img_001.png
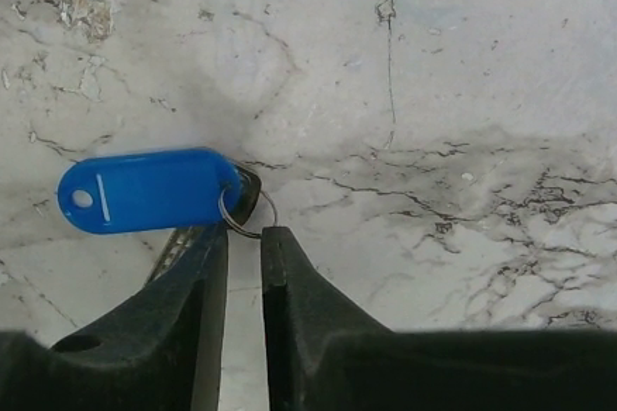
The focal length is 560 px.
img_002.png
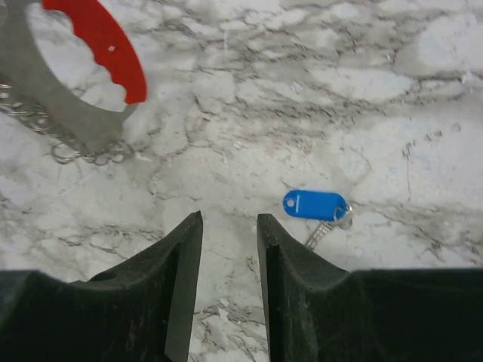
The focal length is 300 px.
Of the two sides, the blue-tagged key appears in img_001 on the left.
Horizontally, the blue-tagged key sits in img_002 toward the right.
